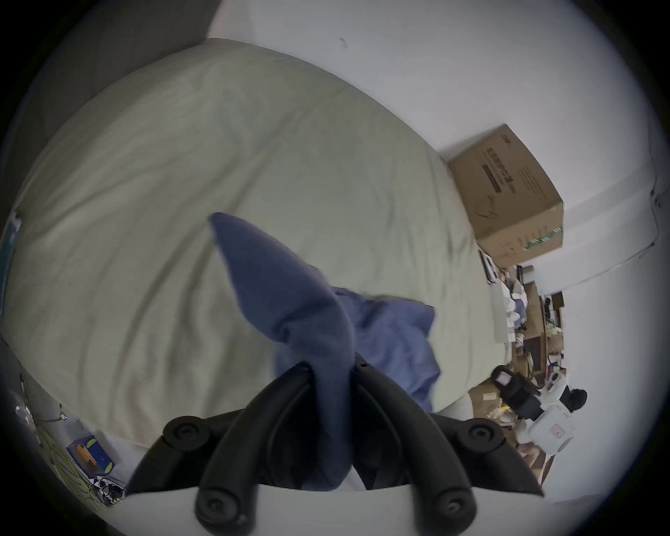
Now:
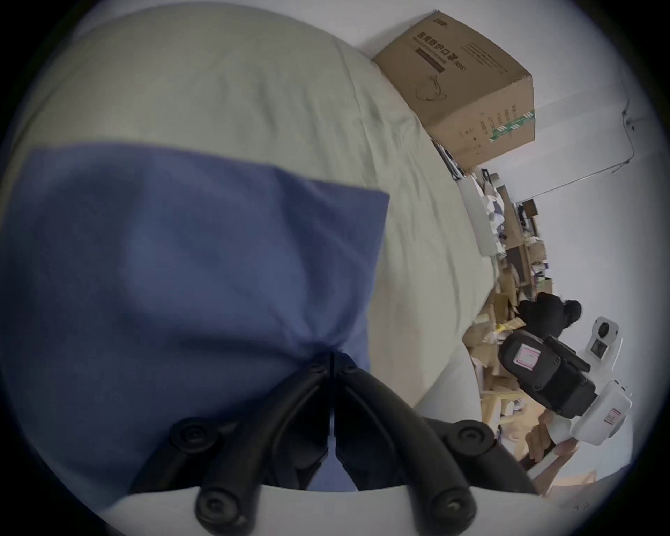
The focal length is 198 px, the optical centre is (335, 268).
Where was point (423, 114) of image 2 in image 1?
[477, 227]
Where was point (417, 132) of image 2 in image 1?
[470, 250]
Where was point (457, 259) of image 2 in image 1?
[475, 343]
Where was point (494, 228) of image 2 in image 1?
[510, 322]
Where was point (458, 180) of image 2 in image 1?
[491, 284]
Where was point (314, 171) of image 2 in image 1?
[425, 298]
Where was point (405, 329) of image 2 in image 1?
[442, 370]
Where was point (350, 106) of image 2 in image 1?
[439, 247]
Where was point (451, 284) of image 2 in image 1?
[467, 356]
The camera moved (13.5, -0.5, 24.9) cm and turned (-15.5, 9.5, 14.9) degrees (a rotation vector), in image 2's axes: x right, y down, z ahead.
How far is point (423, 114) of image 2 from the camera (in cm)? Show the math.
Match in image 1: (477, 227)
Lens distortion: too large to triangulate
Depth: about 53.6 cm
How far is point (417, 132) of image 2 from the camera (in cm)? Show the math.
Match in image 1: (470, 250)
Lens distortion: too large to triangulate
Depth: about 42.1 cm
